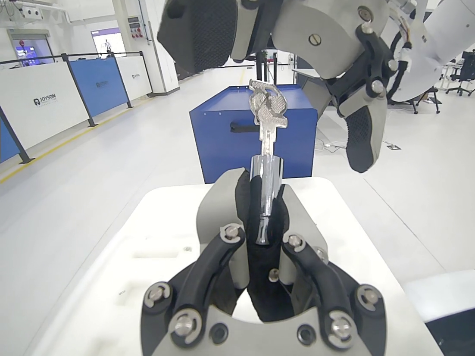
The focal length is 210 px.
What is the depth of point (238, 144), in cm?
69.1
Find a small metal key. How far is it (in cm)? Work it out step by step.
Position in the image: (269, 107)
Opposite edges: (267, 82), (269, 154)
Size in pixels = √((269 - 267)² + (154 - 82)²) = 72 px
Actual size ≈ 4.9 cm
Depth = focal length · actual size / size in pixels = 210 · 4.9 / 72 = 14.3 cm
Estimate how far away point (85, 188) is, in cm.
186.4
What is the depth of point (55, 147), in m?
2.855
